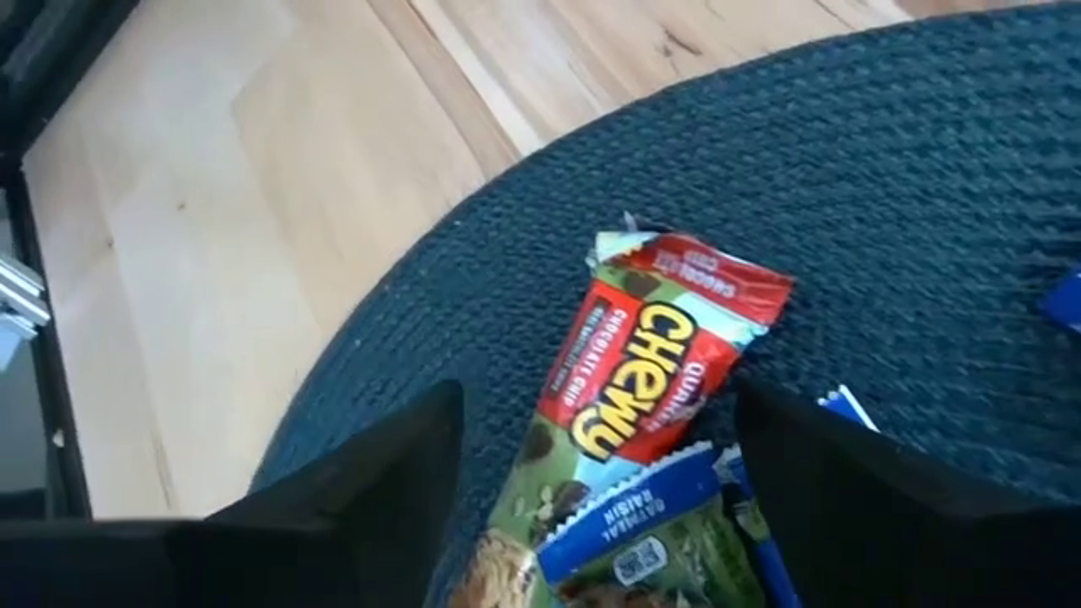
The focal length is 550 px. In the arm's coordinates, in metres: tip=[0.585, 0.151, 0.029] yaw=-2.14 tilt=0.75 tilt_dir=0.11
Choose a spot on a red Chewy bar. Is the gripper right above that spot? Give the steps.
Red Chewy bar: at (649, 365)
Spot straight below the gripper: (602, 397)
Error right in the picture ≈ 0.009 m
Error up in the picture ≈ 0.007 m
Picture right, in the arm's axes = (cos(yaw), sin(yaw)) = (cos(-2.14), sin(-2.14)) = (-0.539, -0.842)
Picture up, in the arm's axes = (-sin(yaw), cos(yaw)) = (0.842, -0.539)
Move = error right × picture right + error up × picture up = 0.009 × (-0.539, -0.842) + 0.007 × (0.842, -0.539) = (0.001, -0.011) m
Target = tip + move = (0.585, 0.151) + (0.001, -0.011) = (0.586, 0.140) m
Distance to move = √(0.001² + (-0.011)²) = 0.011 m
Lined up (within 0.02 m)? 0.011 < 0.02, so yes
